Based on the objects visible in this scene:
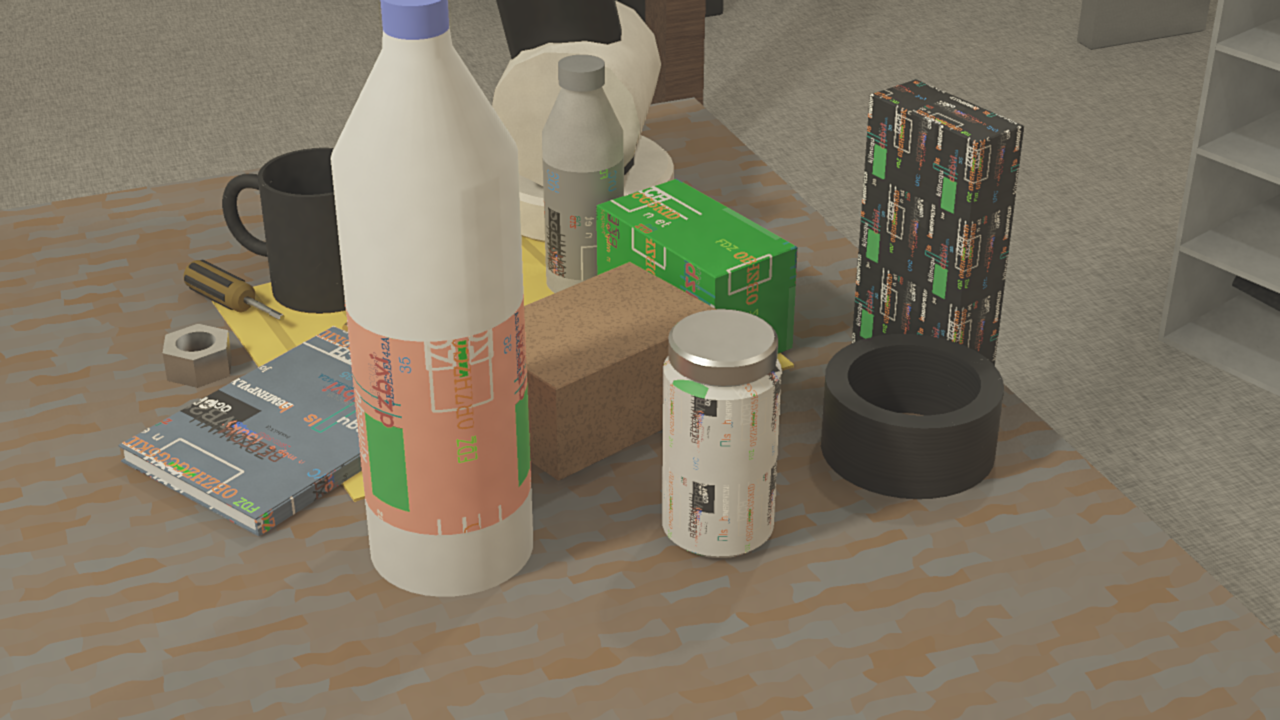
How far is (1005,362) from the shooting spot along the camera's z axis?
89.26 inches

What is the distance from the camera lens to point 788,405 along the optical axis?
1081mm

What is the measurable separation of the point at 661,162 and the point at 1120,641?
21.11 inches

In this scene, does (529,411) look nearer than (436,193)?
No

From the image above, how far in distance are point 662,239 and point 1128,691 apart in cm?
40.3

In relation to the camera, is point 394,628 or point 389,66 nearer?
point 389,66

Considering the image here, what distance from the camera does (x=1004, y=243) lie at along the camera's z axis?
3.435 feet

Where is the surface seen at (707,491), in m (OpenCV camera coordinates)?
(0.035, 0.068, 0.923)

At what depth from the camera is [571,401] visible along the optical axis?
0.989 m

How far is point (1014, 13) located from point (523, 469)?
2626 mm

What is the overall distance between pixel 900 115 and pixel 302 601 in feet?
1.435

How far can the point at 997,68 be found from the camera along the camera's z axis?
122.09 inches

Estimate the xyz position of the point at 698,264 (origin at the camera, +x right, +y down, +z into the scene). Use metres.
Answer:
(0.035, -0.058, 1.075)

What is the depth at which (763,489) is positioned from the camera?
3.062ft

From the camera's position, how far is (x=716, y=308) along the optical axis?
42.26 inches

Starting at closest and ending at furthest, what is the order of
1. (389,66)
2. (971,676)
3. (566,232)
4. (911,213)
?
(389,66), (971,676), (911,213), (566,232)

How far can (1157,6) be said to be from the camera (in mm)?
3178

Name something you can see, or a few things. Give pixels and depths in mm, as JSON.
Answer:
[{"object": "book", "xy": [262, 437], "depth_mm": 1027}]
